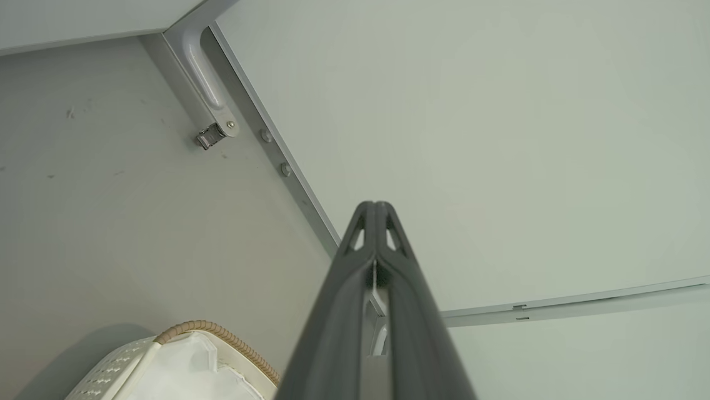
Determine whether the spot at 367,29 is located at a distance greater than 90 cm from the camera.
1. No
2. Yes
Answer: 1
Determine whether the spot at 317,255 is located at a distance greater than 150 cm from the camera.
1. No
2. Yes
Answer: 1
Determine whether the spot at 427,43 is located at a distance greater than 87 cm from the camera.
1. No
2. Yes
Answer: 1
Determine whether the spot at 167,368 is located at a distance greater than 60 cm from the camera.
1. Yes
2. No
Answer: 2
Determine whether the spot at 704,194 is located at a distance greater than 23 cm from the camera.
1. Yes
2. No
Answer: 1
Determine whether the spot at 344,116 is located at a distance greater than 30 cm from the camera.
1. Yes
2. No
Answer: 1
